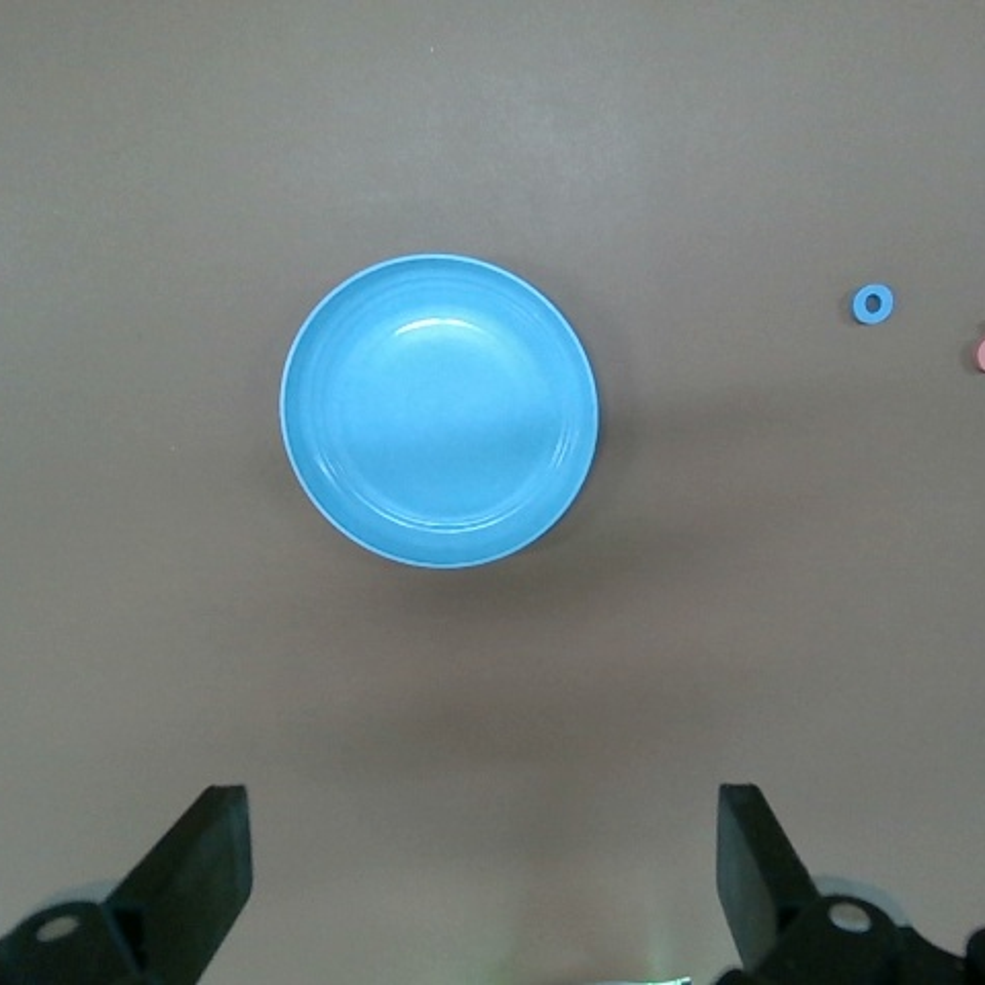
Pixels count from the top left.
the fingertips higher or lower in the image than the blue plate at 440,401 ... lower
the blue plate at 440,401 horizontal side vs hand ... left
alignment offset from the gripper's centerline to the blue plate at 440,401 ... left 2.0 inches and up 3.8 inches
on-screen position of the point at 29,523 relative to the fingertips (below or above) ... above
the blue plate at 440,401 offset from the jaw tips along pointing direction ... 14.1 inches
